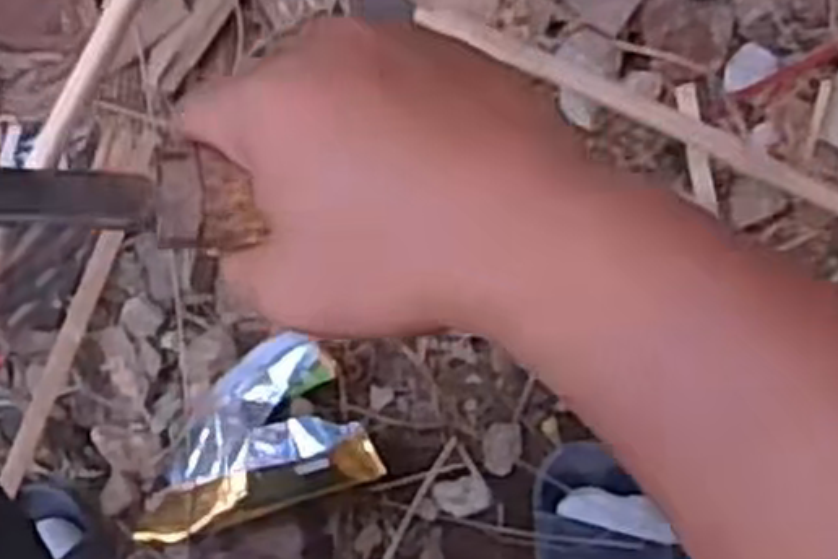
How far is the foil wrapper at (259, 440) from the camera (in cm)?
73.4
